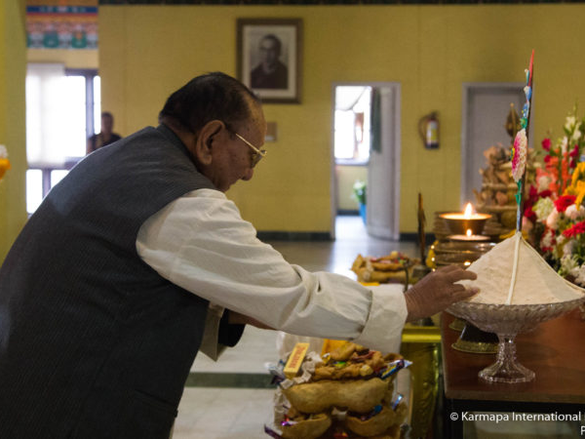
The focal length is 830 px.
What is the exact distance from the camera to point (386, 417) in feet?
9.30

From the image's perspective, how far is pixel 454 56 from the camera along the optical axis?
11531 mm

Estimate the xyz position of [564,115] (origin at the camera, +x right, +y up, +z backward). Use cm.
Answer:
(378, 145, -1142)

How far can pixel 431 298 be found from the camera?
1.74 meters

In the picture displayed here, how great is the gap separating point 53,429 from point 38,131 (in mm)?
15691

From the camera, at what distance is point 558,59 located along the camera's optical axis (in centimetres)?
1141

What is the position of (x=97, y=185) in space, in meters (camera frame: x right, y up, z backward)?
(-0.38, 0.07, -1.63)

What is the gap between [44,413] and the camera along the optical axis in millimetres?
1581

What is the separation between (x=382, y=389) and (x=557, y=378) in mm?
1006

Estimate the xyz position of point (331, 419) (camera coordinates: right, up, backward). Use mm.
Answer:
(133, -692, -2856)

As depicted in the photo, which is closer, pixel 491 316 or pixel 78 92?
pixel 491 316

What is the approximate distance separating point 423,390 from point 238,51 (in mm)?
9400

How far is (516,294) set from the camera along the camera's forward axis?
1913mm

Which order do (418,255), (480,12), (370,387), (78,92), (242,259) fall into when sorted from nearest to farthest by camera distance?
1. (242,259)
2. (370,387)
3. (418,255)
4. (480,12)
5. (78,92)

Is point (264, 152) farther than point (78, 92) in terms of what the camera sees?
No

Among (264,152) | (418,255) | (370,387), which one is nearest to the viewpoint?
(264,152)

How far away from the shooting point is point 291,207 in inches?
476

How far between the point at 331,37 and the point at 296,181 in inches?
83.1

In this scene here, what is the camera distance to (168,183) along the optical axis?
1.59 metres

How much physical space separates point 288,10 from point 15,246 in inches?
414

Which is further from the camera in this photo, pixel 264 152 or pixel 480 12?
pixel 480 12

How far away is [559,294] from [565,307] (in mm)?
56

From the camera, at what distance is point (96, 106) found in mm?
16328
